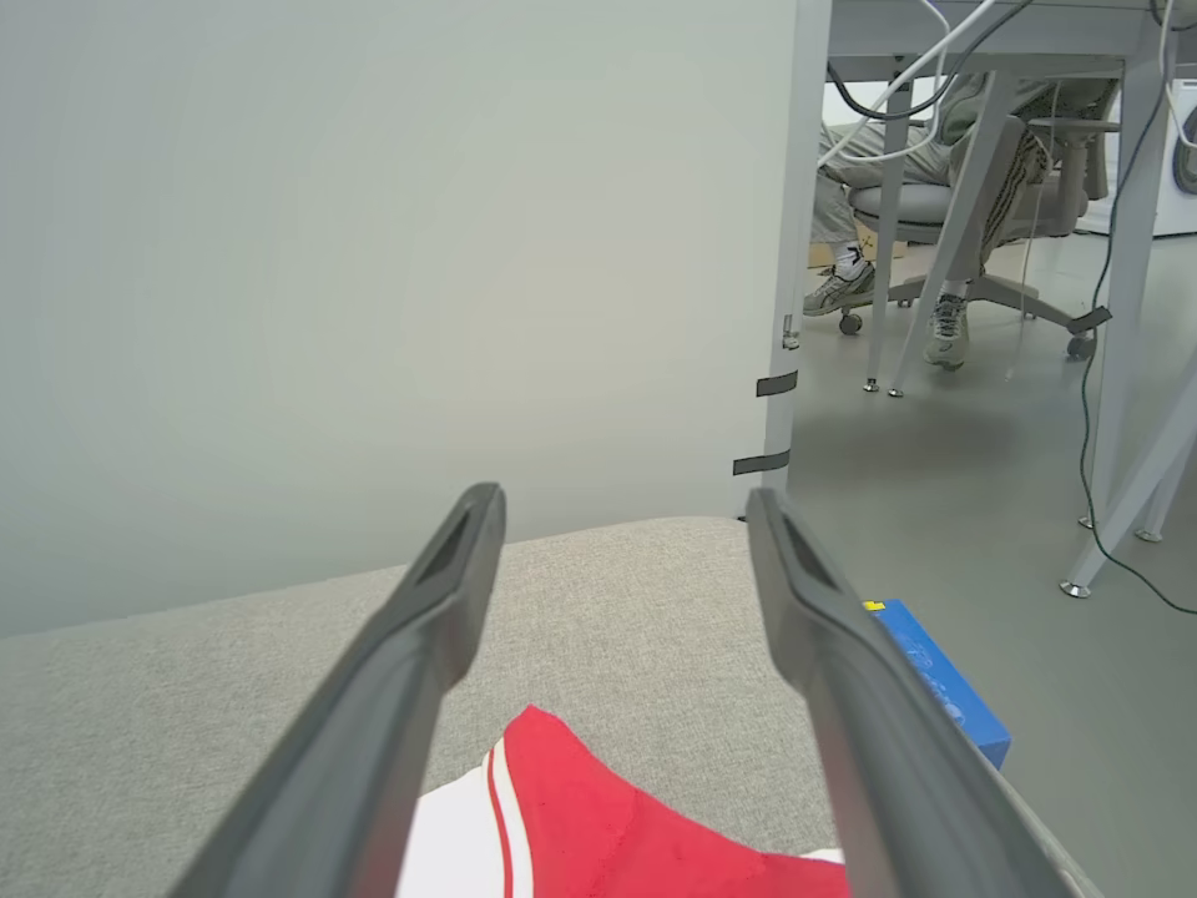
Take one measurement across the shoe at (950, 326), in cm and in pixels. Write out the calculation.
Actual size ≈ 17.0 cm
Edges: (942, 366), (957, 296)
Size in the image = √((957 - 942)² + (366 - 296)²) = 72 px
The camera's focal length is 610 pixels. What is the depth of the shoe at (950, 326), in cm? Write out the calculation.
Distance = focal length · actual size / size in the image = 610 · 17.0 / 72 = 144.0 cm
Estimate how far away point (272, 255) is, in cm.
49.4
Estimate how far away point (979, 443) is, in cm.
128.6
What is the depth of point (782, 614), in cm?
8.6
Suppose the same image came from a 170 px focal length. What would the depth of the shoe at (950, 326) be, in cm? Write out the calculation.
Distance = focal length · actual size / size in the image = 170 · 17.0 / 72 = 40.1 cm
